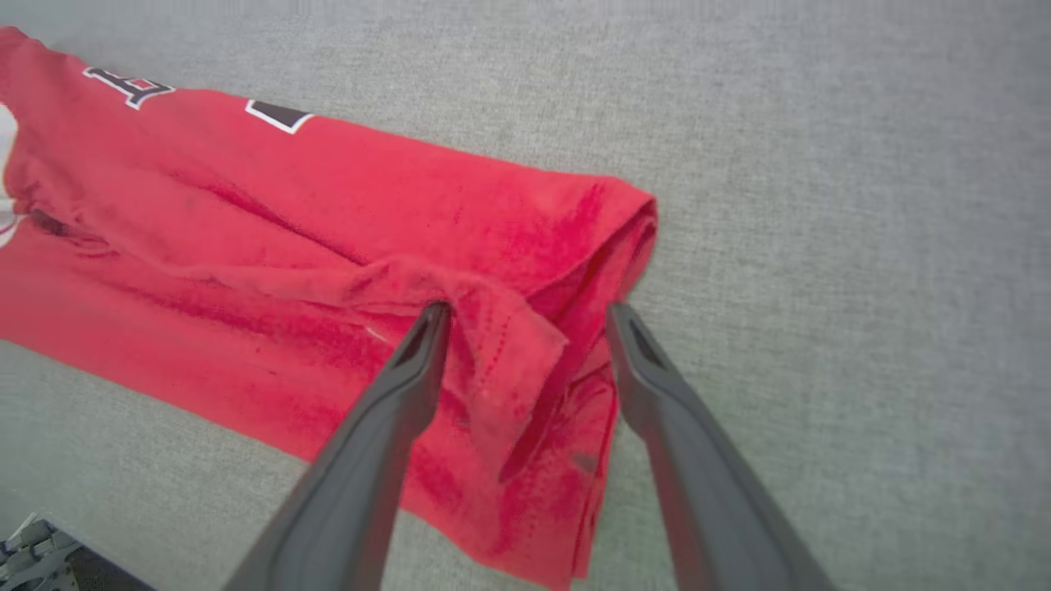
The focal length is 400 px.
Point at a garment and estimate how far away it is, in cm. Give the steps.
Position in the image: (239, 235)
Edges: (258, 439), (338, 121)
Span in pixels = √((338 − 258)² + (439 − 121)²) = 328 px
Real span ≈ 12.7 cm
Depth = focal length × real span / span in pixels = 400 × 12.7 / 328 = 15.5 cm
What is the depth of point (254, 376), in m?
0.148
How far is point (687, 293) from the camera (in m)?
0.128
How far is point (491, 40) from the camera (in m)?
0.173
